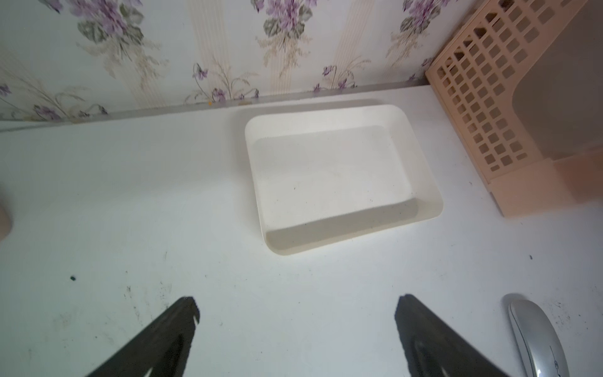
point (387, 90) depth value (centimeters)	44.0
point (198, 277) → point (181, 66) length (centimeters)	26.8
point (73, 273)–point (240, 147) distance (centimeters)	24.3
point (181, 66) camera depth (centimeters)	29.6
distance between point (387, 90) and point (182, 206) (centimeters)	43.1
